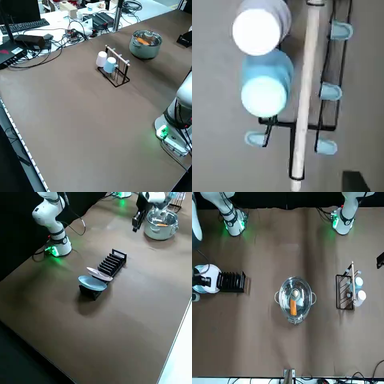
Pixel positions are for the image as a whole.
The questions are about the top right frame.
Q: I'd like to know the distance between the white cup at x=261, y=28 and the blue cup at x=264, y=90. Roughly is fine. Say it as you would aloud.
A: Three inches
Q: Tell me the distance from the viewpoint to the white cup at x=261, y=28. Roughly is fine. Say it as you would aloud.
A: Sixteen inches
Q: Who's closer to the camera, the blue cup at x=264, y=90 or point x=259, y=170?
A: The blue cup at x=264, y=90
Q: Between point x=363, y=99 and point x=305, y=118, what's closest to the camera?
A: Point x=305, y=118
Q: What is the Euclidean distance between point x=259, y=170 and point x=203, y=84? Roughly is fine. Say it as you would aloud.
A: Seven inches
